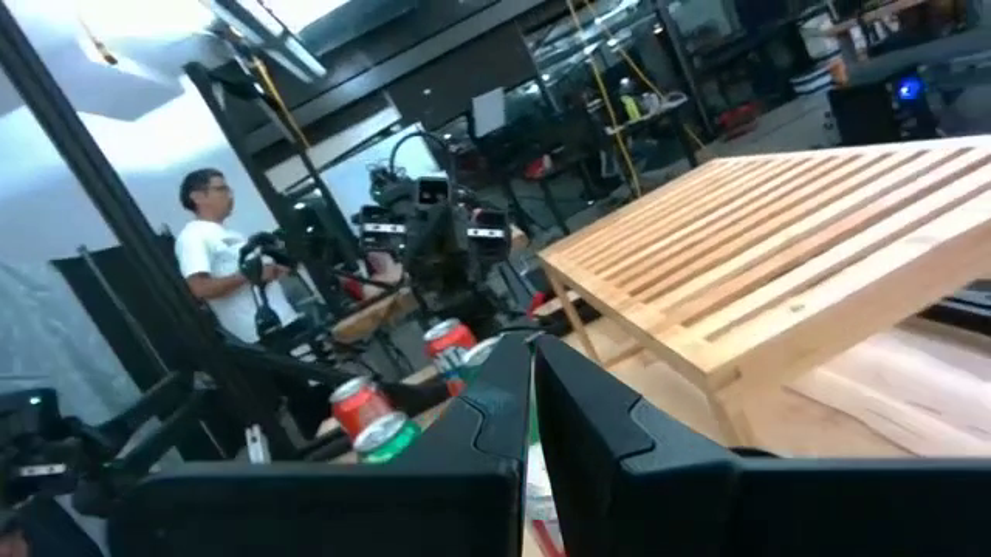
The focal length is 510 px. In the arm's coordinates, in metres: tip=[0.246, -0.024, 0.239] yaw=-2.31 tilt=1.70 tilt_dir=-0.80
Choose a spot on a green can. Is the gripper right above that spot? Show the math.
Green can: at (390, 433)
Spot straight below the gripper: below the image
Gap right in the image ≈ -0.190 m
Gap up in the image ≈ 0.333 m
Image right, in the arm's axes = (cos(yaw), sin(yaw)) = (cos(-2.31), sin(-2.31)) = (-0.674, -0.739)
Image up, in the arm's axes = (-sin(yaw), cos(yaw)) = (0.739, -0.674)
Move = gap right · image right + gap up · image up = -0.190 · (-0.674, -0.739) + 0.333 · (0.739, -0.674) = (0.374, -0.084) m
New position = tip + move = (0.246, -0.024) + (0.374, -0.084) = (0.620, -0.108) m
Distance to move = √(0.374² + (-0.084)²) = 0.383 m
Lined up (within 0.02 m)? 0.383 ≥ 0.02, so no
